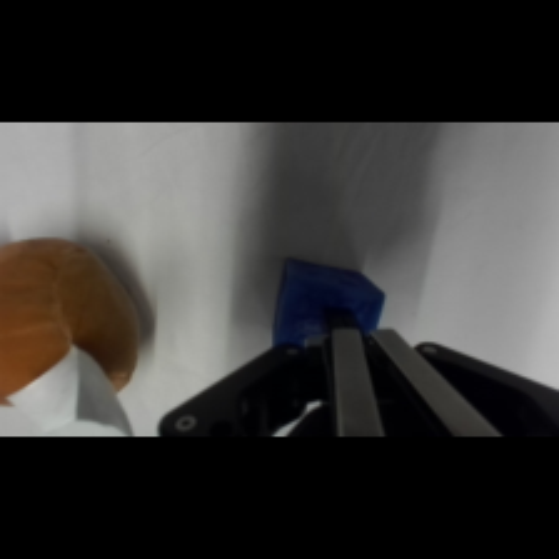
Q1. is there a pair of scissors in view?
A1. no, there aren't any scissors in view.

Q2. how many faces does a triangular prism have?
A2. a triangular prism has five faces.

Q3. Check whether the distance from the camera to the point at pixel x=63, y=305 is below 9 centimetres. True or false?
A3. false

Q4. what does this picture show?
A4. it's a close view of a gripper at a blue block on a pale surface, with a rounded orange-brown object and something white off to the left.

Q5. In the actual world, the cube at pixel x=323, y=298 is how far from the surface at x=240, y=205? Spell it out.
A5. nine centimetres

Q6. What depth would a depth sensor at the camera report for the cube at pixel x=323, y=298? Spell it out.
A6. sixteen centimetres

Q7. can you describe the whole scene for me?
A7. a dark gripper reaches in from the bottom over a pale surface, with a blue blocky object right at its fingertips. off to the left there's a rounded orange-brown object with something white and folded in front of it. a soft shadow falls across the surface, and black bands run along the top and bottom of the picture.

